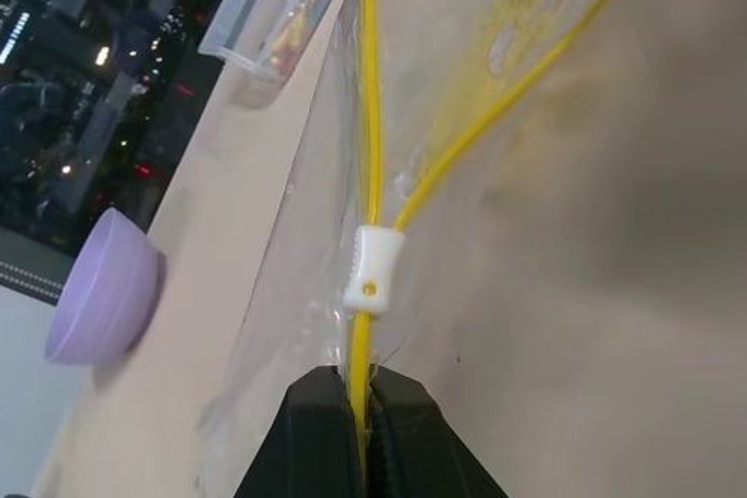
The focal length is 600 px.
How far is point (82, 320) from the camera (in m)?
0.441
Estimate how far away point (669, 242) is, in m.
0.127
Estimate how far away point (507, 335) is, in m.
0.153
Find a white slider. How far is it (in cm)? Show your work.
Pixel: (367, 266)
Edge pixels: (362, 311), (382, 227)
Size in the image = √((382 - 362)² + (311 - 227)²) = 86 px
Physical size ≈ 1.2 cm
Depth = focal length · physical size / size in the image = 600 · 1.2 / 86 = 8.4 cm
